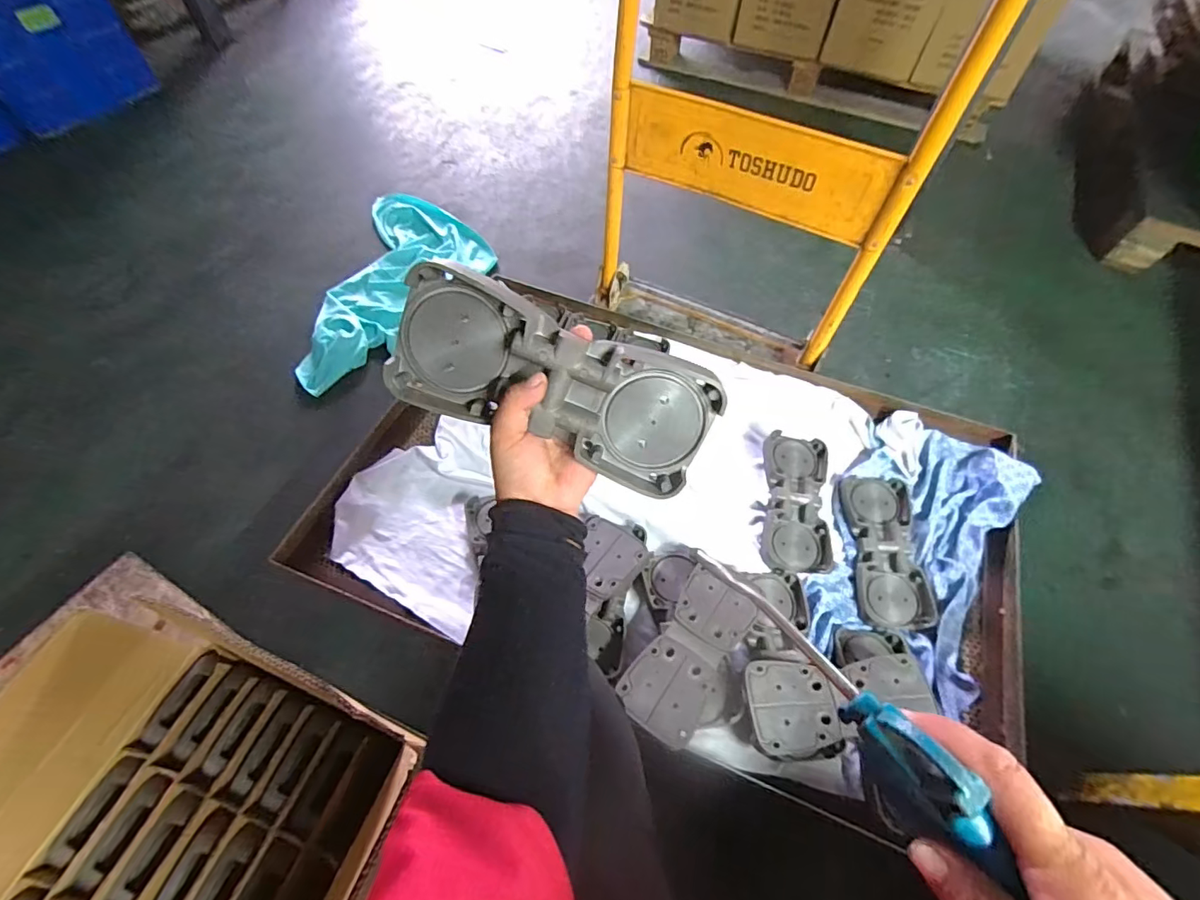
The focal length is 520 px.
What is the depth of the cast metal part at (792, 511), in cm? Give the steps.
Edges: (794, 437), (793, 574)
Real size ≈ 22.5 cm
Apparent size = √((794 − 793)² + (574 − 437)²) = 137 px
Distance from the camera = focal length × real size / apparent size = 520 × 22.5 / 137 = 85.4 cm
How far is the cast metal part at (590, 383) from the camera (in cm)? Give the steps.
Edges: (401, 320), (706, 437)
Real size ≈ 23.7 cm
Apparent size = √((706 − 401)² + (437 − 320)²) = 327 px
Distance from the camera = focal length × real size / apparent size = 520 × 23.7 / 327 = 37.7 cm
